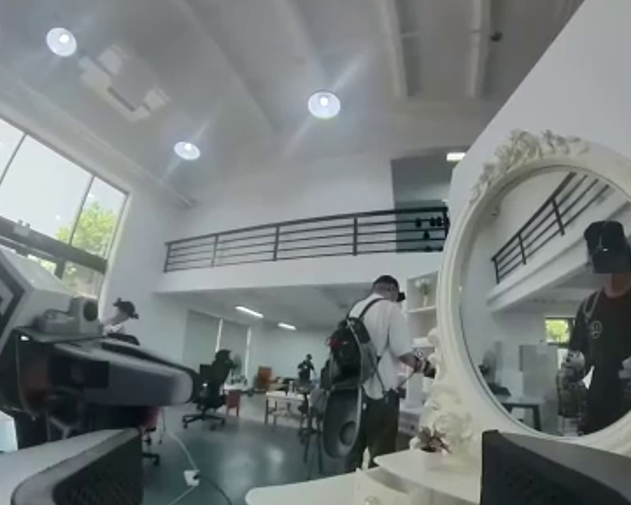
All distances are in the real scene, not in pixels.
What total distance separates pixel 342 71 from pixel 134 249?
5096mm

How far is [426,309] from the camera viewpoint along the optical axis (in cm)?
221.3

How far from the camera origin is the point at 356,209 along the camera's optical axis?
4.689 metres

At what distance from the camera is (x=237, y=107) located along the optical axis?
4515 mm

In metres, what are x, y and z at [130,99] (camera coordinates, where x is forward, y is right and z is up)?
(3.663, -2.990, 2.674)

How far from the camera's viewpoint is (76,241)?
3.849 metres

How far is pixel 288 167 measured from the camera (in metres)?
5.573

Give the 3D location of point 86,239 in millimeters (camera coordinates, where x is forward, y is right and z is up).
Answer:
(4047, -4250, 418)

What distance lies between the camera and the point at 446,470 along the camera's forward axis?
430 mm

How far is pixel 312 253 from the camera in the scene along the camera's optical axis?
14.928 feet

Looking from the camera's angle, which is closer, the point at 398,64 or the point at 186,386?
the point at 186,386

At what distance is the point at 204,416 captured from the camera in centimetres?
318.8

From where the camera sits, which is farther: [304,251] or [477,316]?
[304,251]

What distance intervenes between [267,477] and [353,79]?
558.3 centimetres

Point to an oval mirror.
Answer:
[595,320]

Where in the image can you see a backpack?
[365, 365]

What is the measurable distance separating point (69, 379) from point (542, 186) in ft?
2.800

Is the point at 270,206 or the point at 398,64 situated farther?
the point at 270,206

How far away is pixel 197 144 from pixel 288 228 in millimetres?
2584

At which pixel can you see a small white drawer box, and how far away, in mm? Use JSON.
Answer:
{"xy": [384, 488], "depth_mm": 396}
